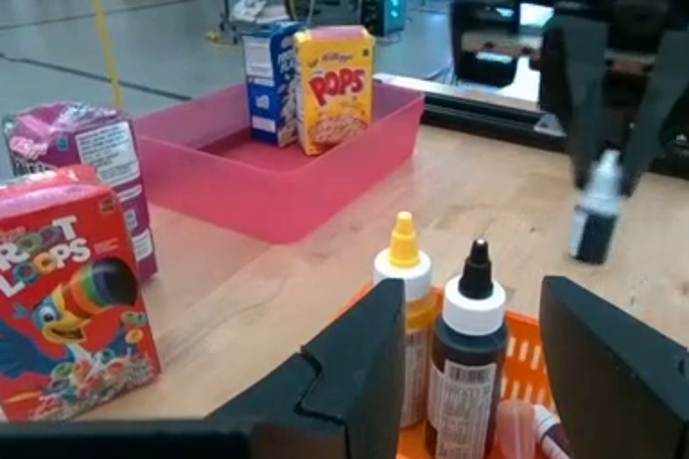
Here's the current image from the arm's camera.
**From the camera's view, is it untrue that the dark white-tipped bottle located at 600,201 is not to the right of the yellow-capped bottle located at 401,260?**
yes

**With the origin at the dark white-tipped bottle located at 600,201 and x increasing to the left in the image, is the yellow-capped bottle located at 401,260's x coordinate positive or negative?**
positive

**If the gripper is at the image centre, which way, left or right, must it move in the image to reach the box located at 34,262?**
left

